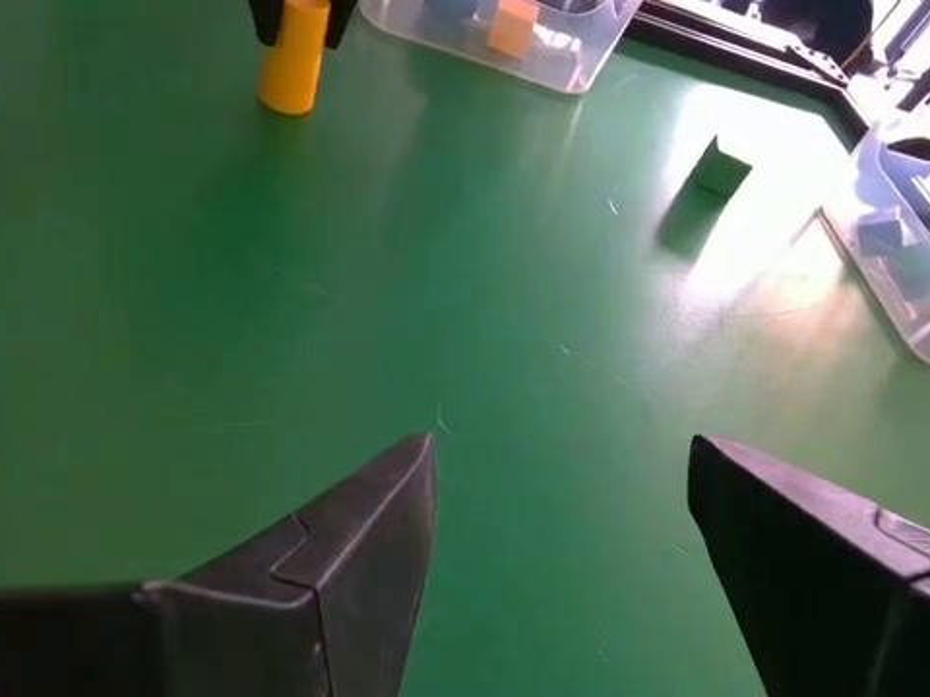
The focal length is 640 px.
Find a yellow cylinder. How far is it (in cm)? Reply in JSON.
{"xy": [293, 60], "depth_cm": 33.4}
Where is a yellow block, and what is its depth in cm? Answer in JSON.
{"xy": [504, 35], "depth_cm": 46.0}
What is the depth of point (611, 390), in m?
0.31
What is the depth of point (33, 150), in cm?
28.1
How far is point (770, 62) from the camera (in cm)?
67.5
